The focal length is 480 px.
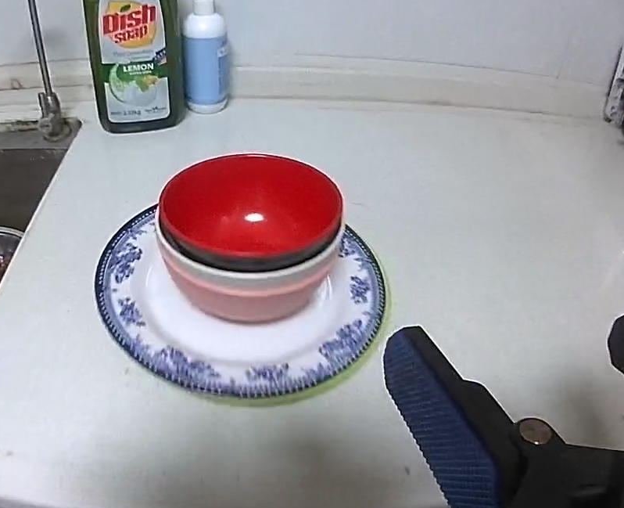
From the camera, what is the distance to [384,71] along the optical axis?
676mm

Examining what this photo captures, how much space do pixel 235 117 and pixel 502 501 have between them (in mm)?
605

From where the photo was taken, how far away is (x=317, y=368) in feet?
1.024

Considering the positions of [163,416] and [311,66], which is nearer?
[163,416]

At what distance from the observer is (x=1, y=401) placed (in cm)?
27.3

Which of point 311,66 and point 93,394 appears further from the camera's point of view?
point 311,66

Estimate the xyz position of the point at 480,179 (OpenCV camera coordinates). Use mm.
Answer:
(211, -83, 564)

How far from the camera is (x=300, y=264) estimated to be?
0.958ft

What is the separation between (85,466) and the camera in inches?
10.08

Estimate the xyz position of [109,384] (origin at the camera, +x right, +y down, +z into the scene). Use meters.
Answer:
(-0.135, 0.094, 0.304)

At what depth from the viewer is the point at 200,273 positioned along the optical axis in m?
0.285

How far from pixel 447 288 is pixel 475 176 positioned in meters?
0.209

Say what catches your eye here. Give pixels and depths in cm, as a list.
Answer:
- worktop (506, 210): 52.0 cm
- blue-patterned plate (240, 366): 30.6 cm
- red bowl (249, 210): 37.3 cm

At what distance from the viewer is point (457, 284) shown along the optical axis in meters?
0.423

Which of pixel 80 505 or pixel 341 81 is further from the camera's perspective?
pixel 341 81

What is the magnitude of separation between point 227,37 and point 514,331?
1.705ft

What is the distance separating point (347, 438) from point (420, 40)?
57.5 centimetres

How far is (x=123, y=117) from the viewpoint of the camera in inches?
21.22
